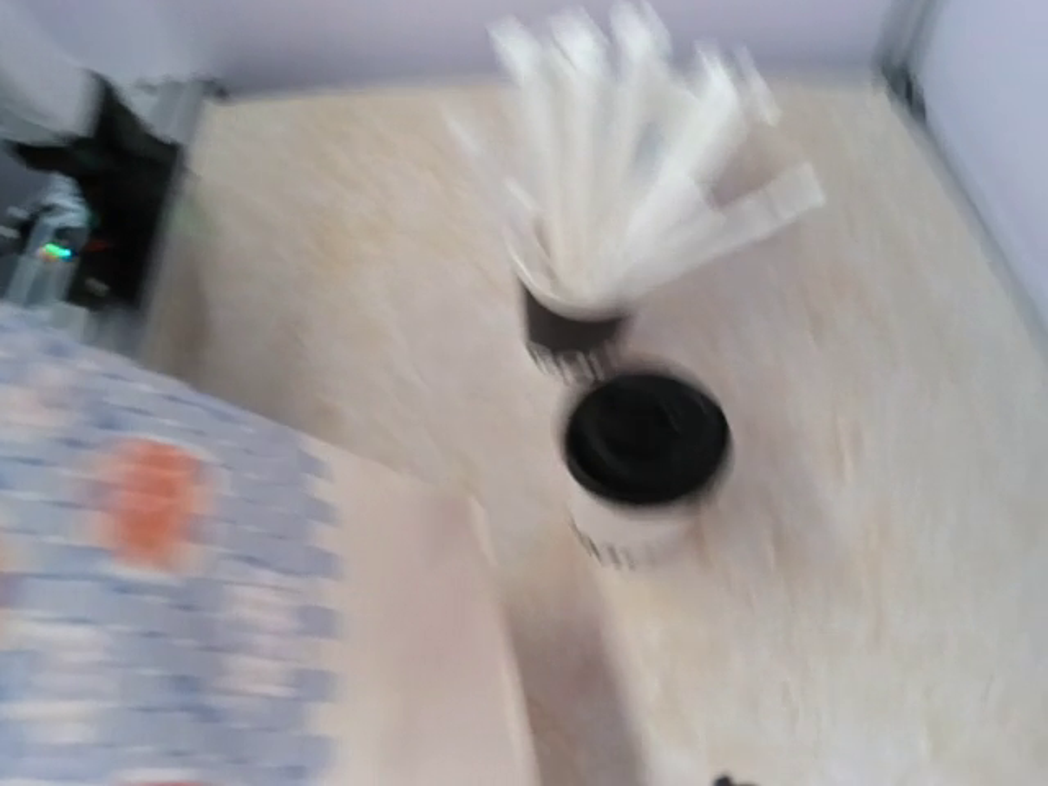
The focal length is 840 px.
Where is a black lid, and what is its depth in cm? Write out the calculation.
Location: (645, 438)
Endpoints: (565, 438), (729, 438)
Size in the image = 729 − 565 = 164 px
Physical size ≈ 8.3 cm
Distance from the camera = focal length × physical size ÷ size in the image = 840 × 8.3 ÷ 164 = 42.5 cm
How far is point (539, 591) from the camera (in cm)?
48.7
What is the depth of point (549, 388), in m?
0.57
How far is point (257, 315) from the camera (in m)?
0.61
